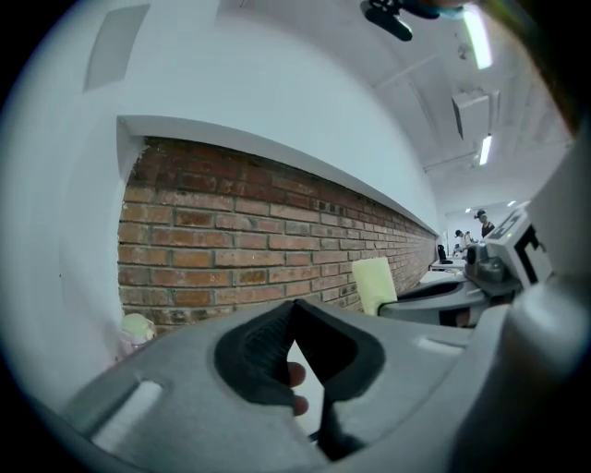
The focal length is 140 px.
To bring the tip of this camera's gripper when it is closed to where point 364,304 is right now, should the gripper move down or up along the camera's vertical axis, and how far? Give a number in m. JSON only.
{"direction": "down", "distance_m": 0.025}

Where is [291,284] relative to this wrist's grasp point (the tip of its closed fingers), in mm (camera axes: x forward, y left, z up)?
(397, 22, -134)

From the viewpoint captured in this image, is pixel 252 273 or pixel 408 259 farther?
pixel 408 259

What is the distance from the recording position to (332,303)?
0.612m

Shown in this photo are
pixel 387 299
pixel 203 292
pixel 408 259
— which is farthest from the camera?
pixel 408 259

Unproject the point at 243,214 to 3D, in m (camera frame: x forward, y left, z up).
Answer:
(0.439, 0.169, 0.064)

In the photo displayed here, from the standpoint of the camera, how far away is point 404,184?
1028 millimetres

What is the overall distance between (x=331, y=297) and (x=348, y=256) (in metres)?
0.228

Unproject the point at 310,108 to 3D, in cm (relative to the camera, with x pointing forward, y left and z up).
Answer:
(44.0, -6.2, 49.7)

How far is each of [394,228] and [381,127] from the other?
3.008 ft

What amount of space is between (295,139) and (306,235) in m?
0.353

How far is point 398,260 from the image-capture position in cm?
112.9

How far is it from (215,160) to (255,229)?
27.0cm

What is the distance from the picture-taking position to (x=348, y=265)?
698mm

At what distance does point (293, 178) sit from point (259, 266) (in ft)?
1.211

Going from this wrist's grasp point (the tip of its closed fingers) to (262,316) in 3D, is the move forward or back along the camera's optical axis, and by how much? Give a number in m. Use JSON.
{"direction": "back", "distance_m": 0.030}

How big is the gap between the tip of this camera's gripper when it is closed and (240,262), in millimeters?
358

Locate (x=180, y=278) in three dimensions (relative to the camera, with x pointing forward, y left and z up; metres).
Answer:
(0.320, 0.323, -0.125)

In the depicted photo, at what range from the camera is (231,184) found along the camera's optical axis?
0.420m

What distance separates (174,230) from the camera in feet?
1.056

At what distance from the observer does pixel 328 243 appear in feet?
2.066

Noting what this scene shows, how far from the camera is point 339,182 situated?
2.014 ft

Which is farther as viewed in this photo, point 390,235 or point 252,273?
point 390,235

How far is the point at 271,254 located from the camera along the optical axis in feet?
1.569

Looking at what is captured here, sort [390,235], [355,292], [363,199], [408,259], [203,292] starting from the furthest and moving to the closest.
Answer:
1. [408,259]
2. [390,235]
3. [363,199]
4. [355,292]
5. [203,292]

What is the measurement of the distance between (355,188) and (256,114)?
561mm
